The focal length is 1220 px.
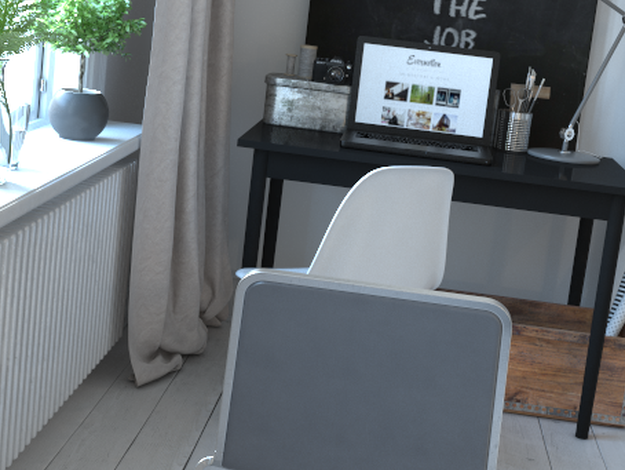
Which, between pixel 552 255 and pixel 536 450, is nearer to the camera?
pixel 536 450

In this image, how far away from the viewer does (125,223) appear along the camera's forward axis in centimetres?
353

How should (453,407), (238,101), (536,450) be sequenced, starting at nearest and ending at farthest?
1. (453,407)
2. (536,450)
3. (238,101)

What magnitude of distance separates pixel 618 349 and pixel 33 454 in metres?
1.73

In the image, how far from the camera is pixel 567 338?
3.66 meters

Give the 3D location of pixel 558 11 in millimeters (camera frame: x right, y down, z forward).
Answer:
(816, -741, 4016)

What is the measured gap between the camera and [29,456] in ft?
9.97

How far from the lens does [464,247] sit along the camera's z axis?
426cm

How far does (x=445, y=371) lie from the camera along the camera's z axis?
1888 mm

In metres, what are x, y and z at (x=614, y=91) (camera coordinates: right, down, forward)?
(1.02, -0.49, 4.11)

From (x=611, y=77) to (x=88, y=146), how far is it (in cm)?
190

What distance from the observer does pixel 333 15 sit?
161 inches

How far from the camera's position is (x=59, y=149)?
2.99m

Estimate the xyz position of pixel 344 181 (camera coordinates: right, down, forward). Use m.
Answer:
(0.09, -0.16, 3.52)

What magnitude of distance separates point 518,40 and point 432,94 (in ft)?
1.50

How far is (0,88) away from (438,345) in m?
1.11

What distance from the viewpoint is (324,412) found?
1.95 meters

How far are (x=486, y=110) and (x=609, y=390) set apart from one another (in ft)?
3.04

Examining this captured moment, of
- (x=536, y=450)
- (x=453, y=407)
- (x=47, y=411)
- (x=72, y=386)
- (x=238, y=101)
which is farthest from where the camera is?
(x=238, y=101)

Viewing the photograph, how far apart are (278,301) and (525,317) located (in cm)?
224

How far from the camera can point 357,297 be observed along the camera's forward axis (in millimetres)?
1851

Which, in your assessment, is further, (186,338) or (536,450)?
(186,338)

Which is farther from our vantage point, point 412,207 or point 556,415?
point 556,415
